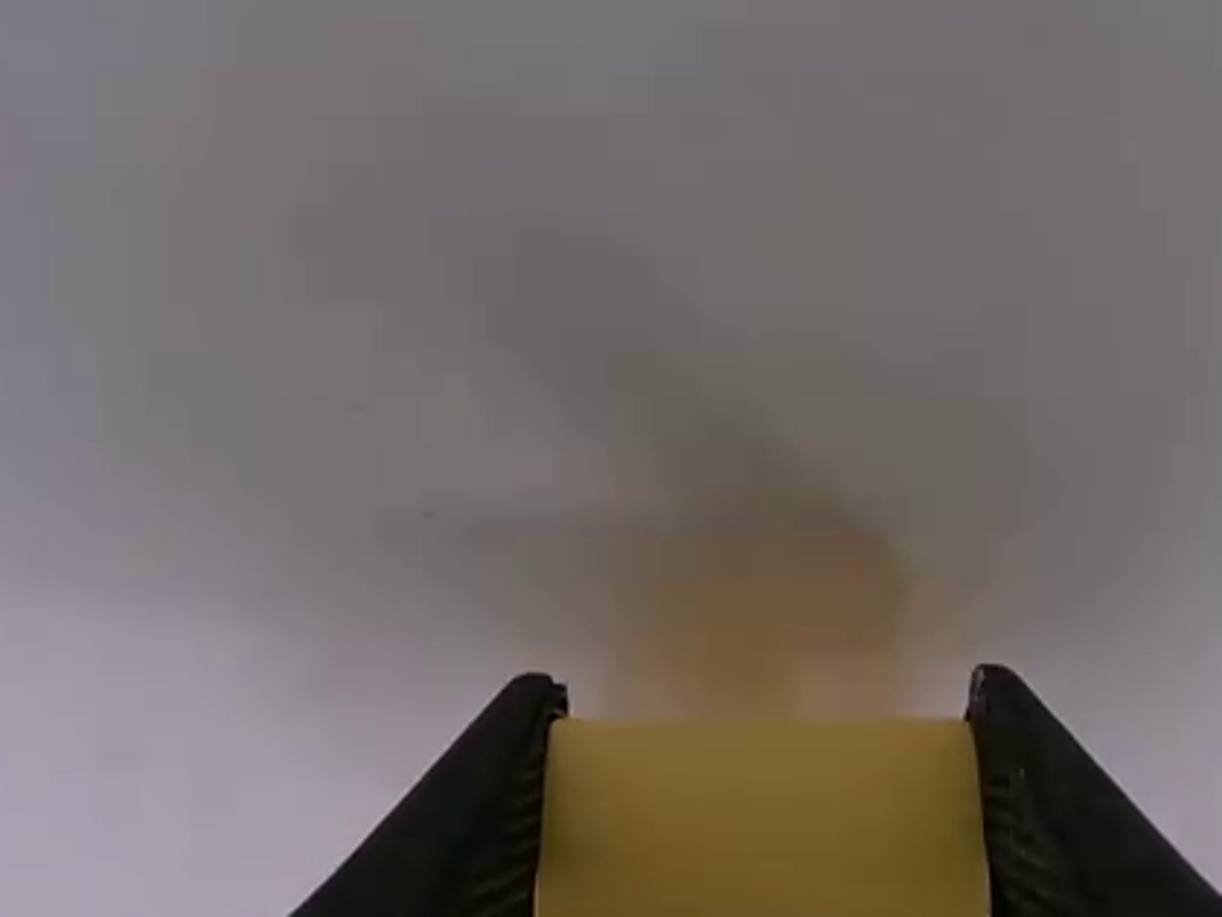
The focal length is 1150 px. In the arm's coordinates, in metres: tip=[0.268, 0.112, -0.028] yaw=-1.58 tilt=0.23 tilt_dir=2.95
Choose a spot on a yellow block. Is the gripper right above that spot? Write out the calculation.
Yellow block: at (766, 863)
Going straight down, the gripper lands at: (759, 734)
Offset right in the picture: about 0.001 m
Offset up in the picture: about 0.005 m, ignoring height (the point only appears below the landing spot because of the viewpoint)
Picture right, in the arm's axes = (cos(yaw), sin(yaw)) = (cos(-1.58), sin(-1.58)) = (-0.009, -1.000)
Picture up, in the arm's axes = (-sin(yaw), cos(yaw)) = (1.000, -0.009)
Move = offset right * picture right + offset up * picture up = 0.001 * (-0.009, -1.000) + 0.005 * (1.000, -0.009) = (0.005, -0.001) m
Goal = tip + move = (0.268, 0.112) + (0.005, -0.001) = (0.273, 0.111) m
Distance to move = sqrt(0.005^2 + (-0.001)^2) = 0.005 m
Lined up (within 0.02 m)? 0.005 < 0.02, so yes
